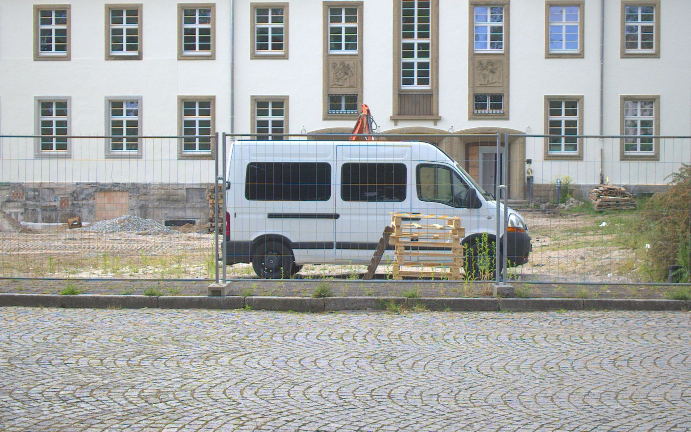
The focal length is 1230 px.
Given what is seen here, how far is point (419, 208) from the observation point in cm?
2079

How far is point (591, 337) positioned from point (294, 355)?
3247mm

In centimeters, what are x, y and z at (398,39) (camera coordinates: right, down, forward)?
(221, -682, 4912)

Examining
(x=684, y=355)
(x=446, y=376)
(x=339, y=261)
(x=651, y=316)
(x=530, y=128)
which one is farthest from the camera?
(x=530, y=128)

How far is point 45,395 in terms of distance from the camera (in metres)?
8.53

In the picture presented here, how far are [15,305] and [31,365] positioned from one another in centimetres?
566

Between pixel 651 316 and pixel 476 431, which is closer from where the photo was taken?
pixel 476 431

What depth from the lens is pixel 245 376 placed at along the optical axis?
922 cm

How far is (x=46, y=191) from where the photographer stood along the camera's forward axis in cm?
5041

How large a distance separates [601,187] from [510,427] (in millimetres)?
42154

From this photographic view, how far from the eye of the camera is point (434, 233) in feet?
68.2

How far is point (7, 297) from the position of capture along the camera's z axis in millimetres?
15318

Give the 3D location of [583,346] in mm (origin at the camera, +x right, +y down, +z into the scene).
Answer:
(2145, 1197, 11004)

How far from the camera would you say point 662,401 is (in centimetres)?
841

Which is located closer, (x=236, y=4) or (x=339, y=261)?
(x=339, y=261)

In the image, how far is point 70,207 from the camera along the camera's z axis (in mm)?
50322

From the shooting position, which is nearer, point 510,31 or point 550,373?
point 550,373

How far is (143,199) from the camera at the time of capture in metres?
50.1

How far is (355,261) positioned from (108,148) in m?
31.1

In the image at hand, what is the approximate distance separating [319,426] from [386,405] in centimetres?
76

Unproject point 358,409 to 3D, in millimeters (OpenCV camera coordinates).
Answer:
(102, 1276, 8027)

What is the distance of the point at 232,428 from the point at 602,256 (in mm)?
17864

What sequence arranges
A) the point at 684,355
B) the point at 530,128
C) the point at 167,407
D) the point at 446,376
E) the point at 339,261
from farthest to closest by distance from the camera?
the point at 530,128, the point at 339,261, the point at 684,355, the point at 446,376, the point at 167,407
